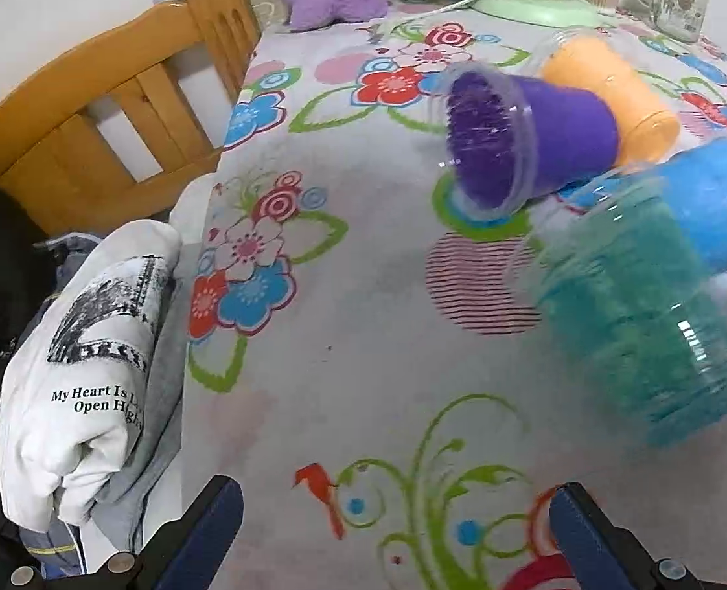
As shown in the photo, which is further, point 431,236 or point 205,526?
point 431,236

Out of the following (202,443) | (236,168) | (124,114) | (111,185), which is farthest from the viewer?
(111,185)

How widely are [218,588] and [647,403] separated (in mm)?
169

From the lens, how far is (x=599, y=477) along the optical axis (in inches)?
4.58

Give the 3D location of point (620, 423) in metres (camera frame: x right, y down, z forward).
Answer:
(0.100, 0.046, 0.126)

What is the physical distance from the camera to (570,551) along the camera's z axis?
7.9cm

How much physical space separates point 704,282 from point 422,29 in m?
0.394

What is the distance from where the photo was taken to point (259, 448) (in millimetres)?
148

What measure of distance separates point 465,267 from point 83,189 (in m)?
0.724

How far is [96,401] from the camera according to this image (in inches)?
10.28

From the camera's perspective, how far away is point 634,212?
9.9cm

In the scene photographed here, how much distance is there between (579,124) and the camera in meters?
0.151

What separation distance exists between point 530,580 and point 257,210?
0.739 feet

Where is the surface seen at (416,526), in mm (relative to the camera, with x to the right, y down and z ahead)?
(18, 80, 121)

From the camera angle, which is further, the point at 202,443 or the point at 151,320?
the point at 151,320

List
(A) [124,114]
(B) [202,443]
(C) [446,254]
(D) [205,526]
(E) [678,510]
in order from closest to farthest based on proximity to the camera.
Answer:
(D) [205,526]
(E) [678,510]
(B) [202,443]
(C) [446,254]
(A) [124,114]

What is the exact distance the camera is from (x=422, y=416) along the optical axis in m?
0.143

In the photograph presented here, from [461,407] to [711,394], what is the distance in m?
0.091

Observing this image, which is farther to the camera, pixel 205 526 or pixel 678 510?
pixel 678 510

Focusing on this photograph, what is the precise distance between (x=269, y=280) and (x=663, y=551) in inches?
8.38

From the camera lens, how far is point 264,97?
1.038 feet

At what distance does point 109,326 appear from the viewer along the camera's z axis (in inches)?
12.55

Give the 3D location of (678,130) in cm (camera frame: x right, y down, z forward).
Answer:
(17.8, -10.9, 16.6)
